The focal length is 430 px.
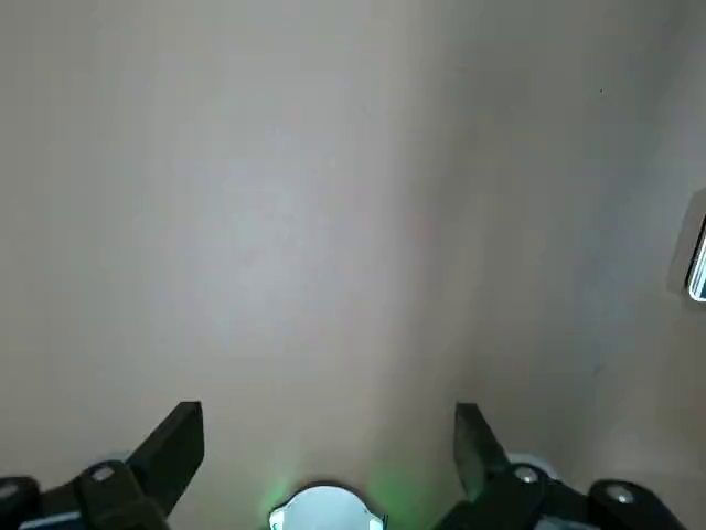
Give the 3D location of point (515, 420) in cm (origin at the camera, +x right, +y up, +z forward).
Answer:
(25.3, -23.4, 66.9)

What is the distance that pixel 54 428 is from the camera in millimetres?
675

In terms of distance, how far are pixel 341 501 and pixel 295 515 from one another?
0.076 metres

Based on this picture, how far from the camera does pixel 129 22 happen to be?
0.513 metres

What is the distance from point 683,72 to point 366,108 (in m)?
0.396

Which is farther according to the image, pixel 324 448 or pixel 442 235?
pixel 324 448

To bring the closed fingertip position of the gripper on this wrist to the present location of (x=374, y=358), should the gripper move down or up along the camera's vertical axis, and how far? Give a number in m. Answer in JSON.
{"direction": "down", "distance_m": 0.079}

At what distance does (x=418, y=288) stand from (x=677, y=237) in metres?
0.364

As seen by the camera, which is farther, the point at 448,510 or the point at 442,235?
the point at 448,510

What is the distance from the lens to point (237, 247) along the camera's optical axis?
1.941ft

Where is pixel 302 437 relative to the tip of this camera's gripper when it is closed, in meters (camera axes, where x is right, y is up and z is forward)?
(-0.074, -0.214, 0.522)

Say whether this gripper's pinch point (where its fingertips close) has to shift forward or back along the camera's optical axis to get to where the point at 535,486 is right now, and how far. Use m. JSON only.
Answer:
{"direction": "back", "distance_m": 0.065}

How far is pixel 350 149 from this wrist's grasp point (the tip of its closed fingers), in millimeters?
450

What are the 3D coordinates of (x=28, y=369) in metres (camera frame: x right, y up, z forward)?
(-0.497, -0.150, 0.645)

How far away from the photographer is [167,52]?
523 millimetres

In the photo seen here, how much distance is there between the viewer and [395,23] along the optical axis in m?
0.514

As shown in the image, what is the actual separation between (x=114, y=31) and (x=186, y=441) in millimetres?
571

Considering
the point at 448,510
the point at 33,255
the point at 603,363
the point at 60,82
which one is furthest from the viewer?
the point at 448,510

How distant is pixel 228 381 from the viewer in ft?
2.135

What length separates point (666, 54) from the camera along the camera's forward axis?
523 millimetres

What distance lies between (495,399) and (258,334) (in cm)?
37.5

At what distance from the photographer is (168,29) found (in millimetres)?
515

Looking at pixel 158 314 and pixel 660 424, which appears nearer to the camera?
pixel 158 314

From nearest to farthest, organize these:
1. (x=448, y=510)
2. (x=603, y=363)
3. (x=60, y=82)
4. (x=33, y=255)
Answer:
(x=60, y=82), (x=33, y=255), (x=603, y=363), (x=448, y=510)

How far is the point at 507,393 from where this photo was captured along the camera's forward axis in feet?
2.152

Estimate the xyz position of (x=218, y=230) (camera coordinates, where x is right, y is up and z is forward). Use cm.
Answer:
(-18.6, 5.6, 58.5)

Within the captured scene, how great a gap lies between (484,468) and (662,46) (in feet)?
2.063
